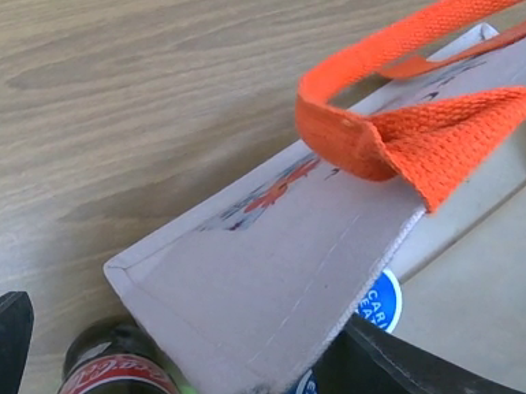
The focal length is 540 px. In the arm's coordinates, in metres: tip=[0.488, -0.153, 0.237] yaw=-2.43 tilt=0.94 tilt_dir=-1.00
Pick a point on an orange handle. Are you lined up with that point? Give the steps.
Orange handle: pixel (405, 133)
Where the gripper would land if lowered straight down: (117, 282)
Gap right in the picture: about 0.050 m
Gap up in the picture: about 0.041 m
Picture right, in the arm's axes = (cos(yaw), sin(yaw)) = (cos(-2.43), sin(-2.43)) = (-0.757, -0.653)
Picture up, in the arm's axes = (-sin(yaw), cos(yaw)) = (0.653, -0.757)
Move = gap right * picture right + gap up * picture up = 0.050 * (-0.757, -0.653) + 0.041 * (0.653, -0.757) = (-0.011, -0.064) m
Target = tip + move = (0.488, -0.153) + (-0.011, -0.064) = (0.477, -0.217) m
Distance to move = sqrt((-0.011)^2 + (-0.064)^2) = 0.065 m
Lined up (within 0.02 m)? 0.065 >= 0.02, so no
